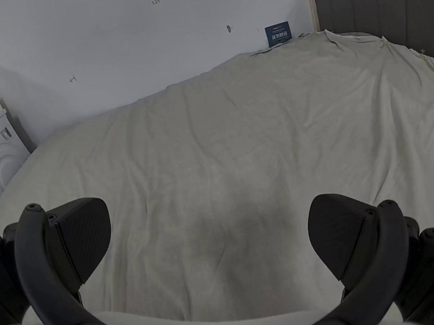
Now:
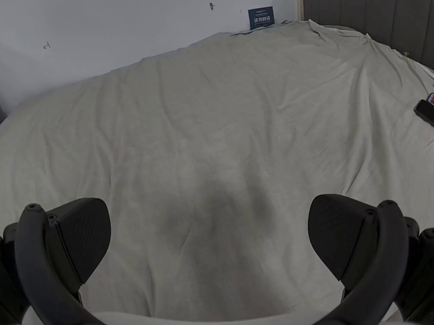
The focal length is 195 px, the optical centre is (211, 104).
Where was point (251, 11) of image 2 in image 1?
[267, 29]
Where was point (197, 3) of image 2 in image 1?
[214, 27]
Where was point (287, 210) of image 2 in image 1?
hidden
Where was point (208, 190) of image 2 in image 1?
[241, 211]
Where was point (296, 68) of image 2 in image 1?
[317, 83]
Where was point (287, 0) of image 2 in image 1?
[301, 13]
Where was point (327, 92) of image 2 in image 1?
[350, 104]
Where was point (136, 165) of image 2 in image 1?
[171, 192]
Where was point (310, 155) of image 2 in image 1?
[337, 170]
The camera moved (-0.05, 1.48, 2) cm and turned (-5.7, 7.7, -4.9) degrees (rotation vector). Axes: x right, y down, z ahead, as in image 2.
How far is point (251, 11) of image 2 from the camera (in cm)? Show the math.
In image 1: (267, 29)
Lens distortion: too large to triangulate
Estimated depth ≈ 108.3 cm
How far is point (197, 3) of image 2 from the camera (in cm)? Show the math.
In image 1: (214, 27)
Lens distortion: too large to triangulate
Estimated depth ≈ 97.9 cm
